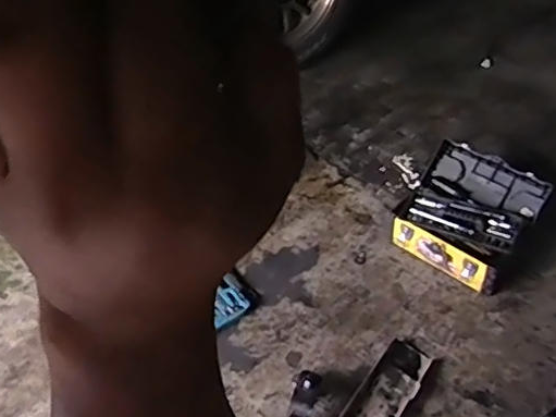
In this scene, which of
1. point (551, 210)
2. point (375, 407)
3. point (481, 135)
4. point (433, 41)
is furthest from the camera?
point (433, 41)

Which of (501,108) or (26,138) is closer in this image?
(26,138)

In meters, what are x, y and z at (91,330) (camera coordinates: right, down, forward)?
(-0.061, 0.040, 0.205)

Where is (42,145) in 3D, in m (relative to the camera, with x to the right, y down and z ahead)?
(-0.054, -0.015, 0.143)

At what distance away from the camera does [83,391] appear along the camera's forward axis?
0.713 feet

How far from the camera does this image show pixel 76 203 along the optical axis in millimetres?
151

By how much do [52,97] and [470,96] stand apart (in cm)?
255.4

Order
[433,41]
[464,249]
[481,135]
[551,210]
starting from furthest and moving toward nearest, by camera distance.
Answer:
[433,41], [481,135], [551,210], [464,249]

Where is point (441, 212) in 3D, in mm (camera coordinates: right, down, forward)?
(475, 12, 1807)

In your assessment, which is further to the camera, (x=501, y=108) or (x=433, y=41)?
(x=433, y=41)

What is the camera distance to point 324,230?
1969 mm

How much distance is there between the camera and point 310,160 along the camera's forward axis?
7.175 feet

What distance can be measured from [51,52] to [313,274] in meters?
1.730

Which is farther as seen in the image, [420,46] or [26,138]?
[420,46]

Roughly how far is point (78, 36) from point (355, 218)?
1.888 meters

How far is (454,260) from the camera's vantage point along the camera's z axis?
5.703 ft

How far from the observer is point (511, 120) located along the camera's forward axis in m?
2.248

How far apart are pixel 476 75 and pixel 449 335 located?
126.5 centimetres

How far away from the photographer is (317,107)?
237.4cm

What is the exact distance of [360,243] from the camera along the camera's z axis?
192.7 centimetres

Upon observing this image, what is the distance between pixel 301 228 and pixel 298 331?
1.228 ft

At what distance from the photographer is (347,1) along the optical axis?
250.6 centimetres

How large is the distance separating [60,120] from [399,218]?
172.3 cm
